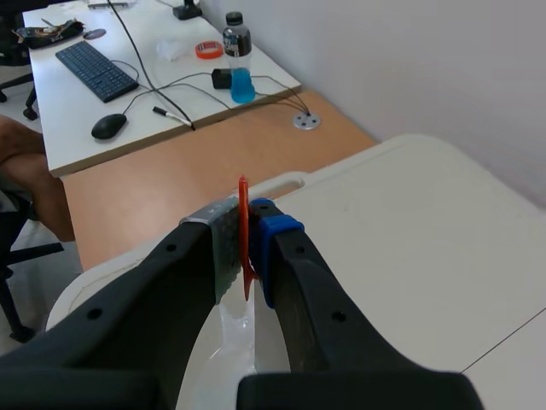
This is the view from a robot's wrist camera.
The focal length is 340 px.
Depth reading at the spot at pixel <363, 101>?
Answer: 80.1 cm
Please tell me whether the spot at pixel <384, 210> or the spot at pixel <264, 171> is farther from the camera.
Answer: the spot at pixel <264, 171>
Work out whether the spot at pixel <25, 67> or the spot at pixel <75, 142> is the more distant one.
Answer: the spot at pixel <25, 67>
What is the depth value of the spot at pixel <30, 283>?
Answer: 144.7 cm
Estimate the camera's range to the spot at pixel <412, 255>.
Answer: 36.1 cm
How far do you reckon the spot at pixel <384, 210> is from the spot at pixel <264, 171>?
Answer: 40.5 cm
Straight-line distance, the spot at pixel <412, 255> to the spot at pixel <75, 142>?
Answer: 83.2 cm
